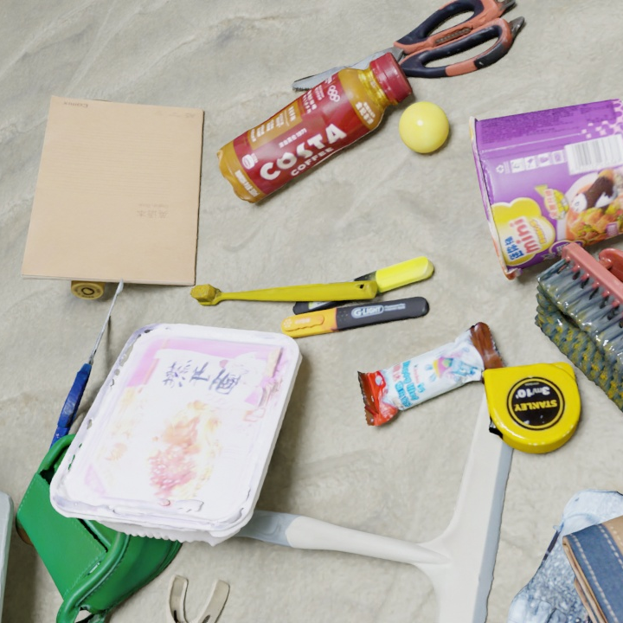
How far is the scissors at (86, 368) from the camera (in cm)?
68.3
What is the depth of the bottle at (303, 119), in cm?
68.6
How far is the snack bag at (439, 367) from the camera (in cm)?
55.0
